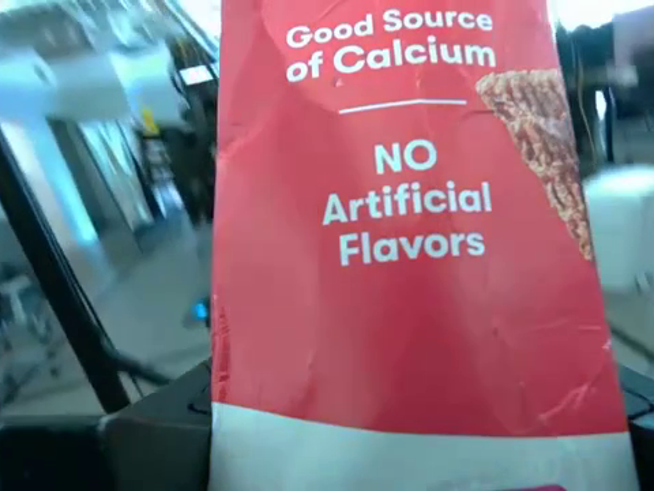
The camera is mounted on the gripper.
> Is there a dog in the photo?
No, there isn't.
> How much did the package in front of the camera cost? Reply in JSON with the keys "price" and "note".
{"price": null, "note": "The photo doesn't show what the package cost."}
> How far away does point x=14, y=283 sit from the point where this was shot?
approx. 341.3 centimetres
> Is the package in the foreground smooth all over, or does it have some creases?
It has some creases.
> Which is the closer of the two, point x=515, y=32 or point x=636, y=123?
point x=515, y=32
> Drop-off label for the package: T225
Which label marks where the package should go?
T225
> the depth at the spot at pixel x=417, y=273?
approx. 5.9 centimetres
